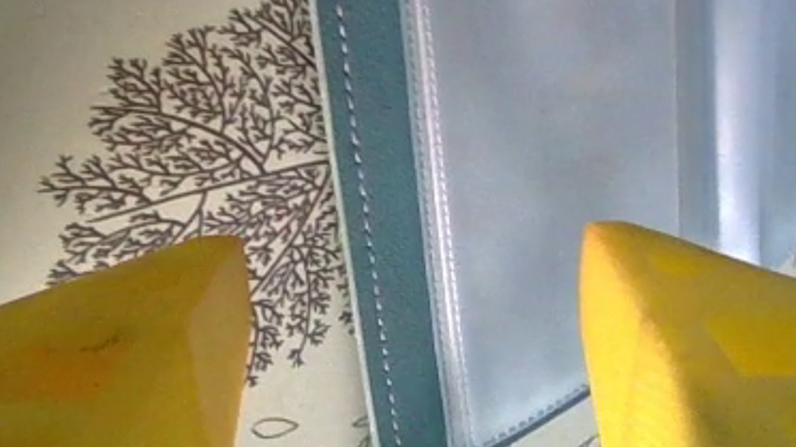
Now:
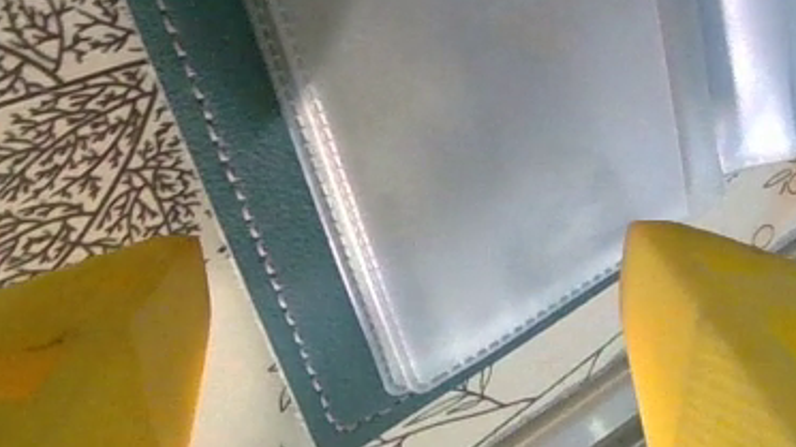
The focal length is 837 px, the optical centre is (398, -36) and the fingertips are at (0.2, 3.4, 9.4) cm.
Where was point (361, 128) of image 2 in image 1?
[470, 230]
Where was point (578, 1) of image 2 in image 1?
[626, 147]
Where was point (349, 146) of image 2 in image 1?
[460, 243]
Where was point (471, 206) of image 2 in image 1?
[532, 301]
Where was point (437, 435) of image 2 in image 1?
out of view
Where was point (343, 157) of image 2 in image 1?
[454, 251]
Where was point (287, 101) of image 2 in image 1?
[424, 204]
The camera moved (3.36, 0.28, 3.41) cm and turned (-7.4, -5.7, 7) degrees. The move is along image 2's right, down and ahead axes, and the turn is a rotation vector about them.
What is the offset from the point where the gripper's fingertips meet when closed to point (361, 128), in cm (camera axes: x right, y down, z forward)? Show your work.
Same point in image 1: (470, 230)
Lens distortion: small
Without the rotation = (470, 230) rotated by (7.4, 5.7, -7) degrees = (576, 103)
Disparity in x = 576 - 361 = 215 px
Pixels from centre = 576 - 398 = 178 px
Depth = (focal length × move right - pixels from centre × move ahead) / disparity = (837 × 3.36 - 178 × 3.41) / 215 = (2812.32 - 606.98) / 215 = 2205.34 / 215 = 10.3 cm
Right of the camera = (x - centre x) × depth / focal length = (361 - 398) × 10.3 / 837 = -0.5 cm
Down from the camera = (y - centre y) × depth / focal length = (128 - (-36)) × 10.3 / 837 = 2.0 cm
Offset = (right, down, depth) - fingertips = (-0.5, 2.0, 10.3) - (0.2, 3.4, 9.4) = (-0.7, -1.4, 0.9) cm
Between the fingers? maybe
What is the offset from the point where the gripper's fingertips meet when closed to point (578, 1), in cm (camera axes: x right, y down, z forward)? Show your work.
Same point in image 1: (626, 147)
Lens distortion: small
Without the rotation = (626, 147) rotated by (7.4, 5.7, -7) degrees = (728, 6)
Disparity in x = 728 - 578 = 150 px
Pixels from centre = 728 - 398 = 330 px
Depth = (focal length × move right - pixels from centre × move ahead) / disparity = (837 × 3.36 - 330 × 3.41) / 150 = (2812.32 - 1125.3) / 150 = 1687.02 / 150 = 11.2 cm
Right of the camera = (x - centre x) × depth / focal length = (578 - 398) × 11.2 / 837 = 2.4 cm
Down from the camera = (y - centre y) × depth / focal length = (1 - (-36)) × 11.2 / 837 = 0.5 cm
Offset = (right, down, depth) - fingertips = (2.4, 0.5, 11.2) - (0.2, 3.4, 9.4) = (2.2, -2.9, 1.8) cm
Between the fingers? no
